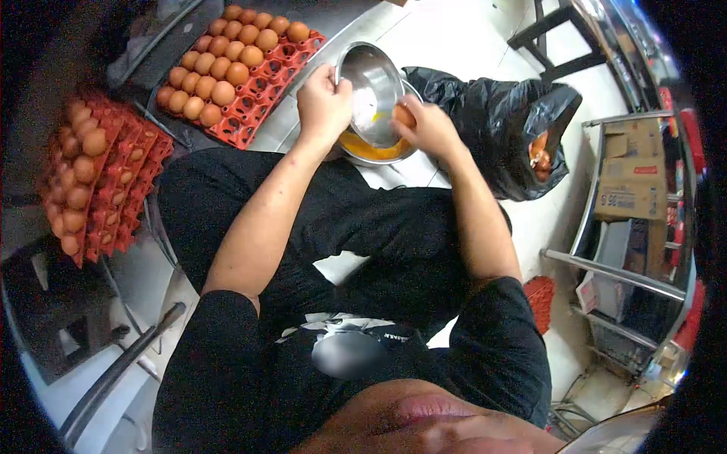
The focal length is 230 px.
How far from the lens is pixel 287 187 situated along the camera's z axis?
0.978 feet

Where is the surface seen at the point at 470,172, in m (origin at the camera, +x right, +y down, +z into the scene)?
(0.209, -0.103, 0.378)

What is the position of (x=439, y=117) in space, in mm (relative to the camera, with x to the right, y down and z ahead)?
(155, -206, 377)

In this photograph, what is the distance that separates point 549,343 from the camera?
0.697 metres

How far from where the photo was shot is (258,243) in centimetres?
30.5

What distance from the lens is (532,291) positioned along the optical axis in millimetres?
684

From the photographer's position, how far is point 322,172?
1.649 feet

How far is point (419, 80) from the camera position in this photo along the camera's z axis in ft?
1.792

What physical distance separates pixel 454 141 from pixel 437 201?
0.463 ft

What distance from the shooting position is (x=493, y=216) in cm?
36.7

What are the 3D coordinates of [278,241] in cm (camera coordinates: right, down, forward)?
(-11.3, 1.9, 33.5)

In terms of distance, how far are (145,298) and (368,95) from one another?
115.6 cm

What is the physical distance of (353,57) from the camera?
371mm

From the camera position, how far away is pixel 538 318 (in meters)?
0.691

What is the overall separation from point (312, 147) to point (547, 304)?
103.3 centimetres
